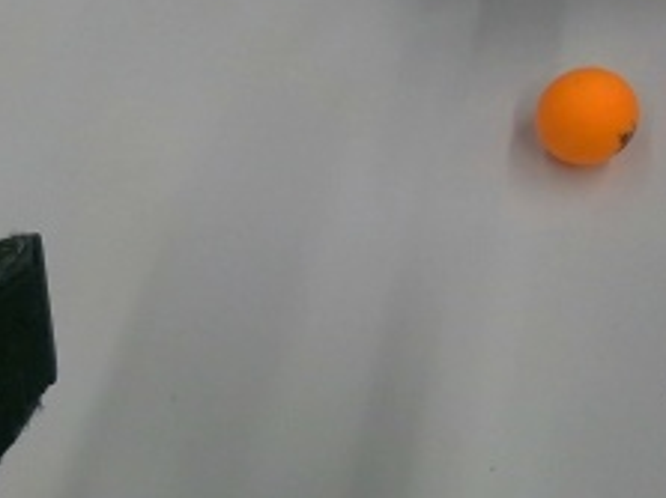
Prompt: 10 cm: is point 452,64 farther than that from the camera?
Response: Yes.

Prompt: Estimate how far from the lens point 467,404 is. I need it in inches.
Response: Approx. 9.7 in.

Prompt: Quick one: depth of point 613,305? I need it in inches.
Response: Approx. 10.0 in.

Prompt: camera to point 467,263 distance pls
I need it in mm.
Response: Approx. 270 mm.

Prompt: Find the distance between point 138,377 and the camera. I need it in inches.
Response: Approx. 10.6 in.

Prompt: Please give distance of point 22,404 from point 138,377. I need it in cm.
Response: Approx. 20.3 cm.

